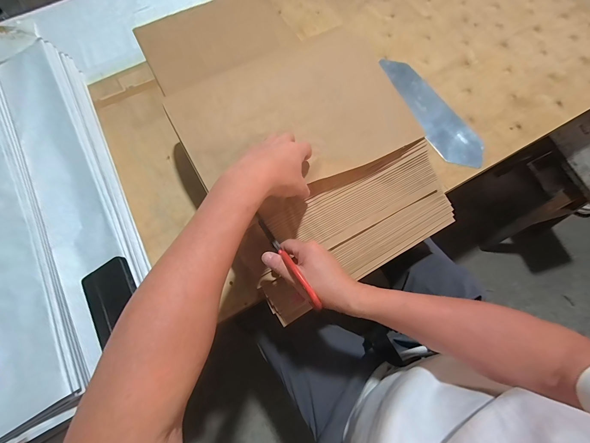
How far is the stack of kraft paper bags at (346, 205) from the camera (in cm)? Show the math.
Edge pixels: (256, 59), (369, 274)
Physical span ≈ 41.4 cm
Apparent span = √((369 − 256)² + (274 − 59)²) = 243 px
Focal length ≈ 260 px
Depth = focal length × physical span ÷ apparent span = 260 × 41.4 ÷ 243 = 44.3 cm
